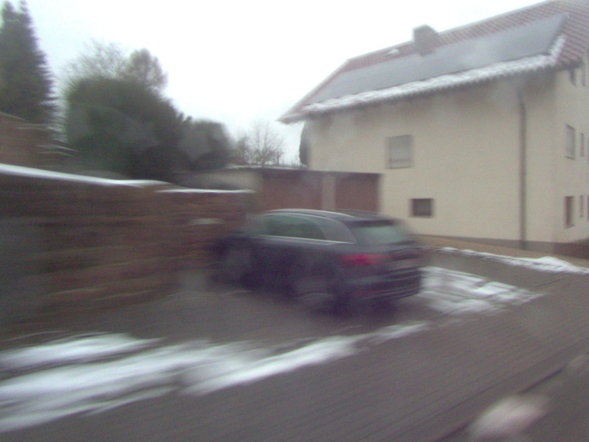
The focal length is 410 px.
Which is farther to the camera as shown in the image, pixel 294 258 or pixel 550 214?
pixel 550 214

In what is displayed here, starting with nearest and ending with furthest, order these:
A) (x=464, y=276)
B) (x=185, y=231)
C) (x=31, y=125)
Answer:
1. (x=31, y=125)
2. (x=464, y=276)
3. (x=185, y=231)

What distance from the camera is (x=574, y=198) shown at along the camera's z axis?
15186mm

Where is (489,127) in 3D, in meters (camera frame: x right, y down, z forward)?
(6.99, -3.21, 14.05)

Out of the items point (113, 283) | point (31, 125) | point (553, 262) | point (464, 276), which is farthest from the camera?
point (553, 262)

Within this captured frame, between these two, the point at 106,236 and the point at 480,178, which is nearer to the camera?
the point at 106,236

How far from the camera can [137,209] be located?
20.4 ft

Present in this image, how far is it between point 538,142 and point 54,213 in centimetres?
1367

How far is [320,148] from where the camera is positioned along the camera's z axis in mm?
19913

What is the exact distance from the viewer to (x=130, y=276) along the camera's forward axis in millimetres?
6066

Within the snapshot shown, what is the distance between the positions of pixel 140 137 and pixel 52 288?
16.7 ft

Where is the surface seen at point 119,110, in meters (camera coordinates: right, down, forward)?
(-3.93, -2.41, 9.57)

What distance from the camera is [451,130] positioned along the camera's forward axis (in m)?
15.1

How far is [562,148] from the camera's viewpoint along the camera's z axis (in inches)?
513

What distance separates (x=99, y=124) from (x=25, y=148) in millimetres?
1379

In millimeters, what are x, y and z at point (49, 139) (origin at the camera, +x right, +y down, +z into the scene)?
(-5595, -1802, 9876)

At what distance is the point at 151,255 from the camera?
634cm

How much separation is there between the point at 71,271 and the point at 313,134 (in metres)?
15.9

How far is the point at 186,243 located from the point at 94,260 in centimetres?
366

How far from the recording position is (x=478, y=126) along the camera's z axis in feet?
47.0

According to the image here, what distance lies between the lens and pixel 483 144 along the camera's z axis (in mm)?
14268

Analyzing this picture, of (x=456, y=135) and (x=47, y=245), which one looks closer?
(x=47, y=245)

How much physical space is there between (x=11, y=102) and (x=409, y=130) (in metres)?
35.8
